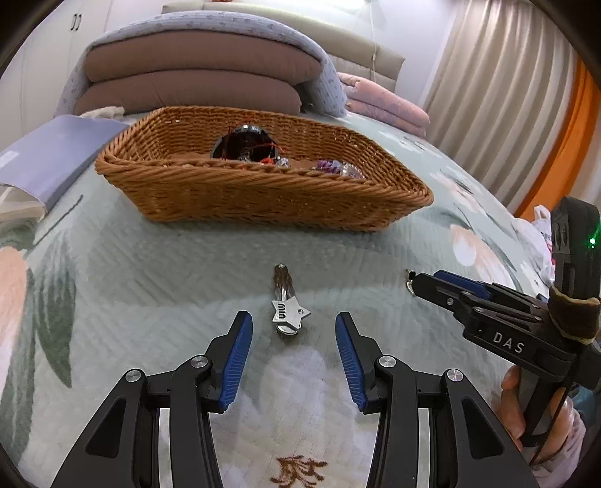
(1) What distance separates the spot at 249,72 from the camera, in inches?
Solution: 17.1 inches
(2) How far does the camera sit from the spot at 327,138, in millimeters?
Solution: 291 millimeters
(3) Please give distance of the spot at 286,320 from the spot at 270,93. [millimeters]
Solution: 571 millimeters
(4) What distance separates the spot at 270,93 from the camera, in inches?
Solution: 18.8 inches
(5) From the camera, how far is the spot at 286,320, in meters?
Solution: 0.127 meters
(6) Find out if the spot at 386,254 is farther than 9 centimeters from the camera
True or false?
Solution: true
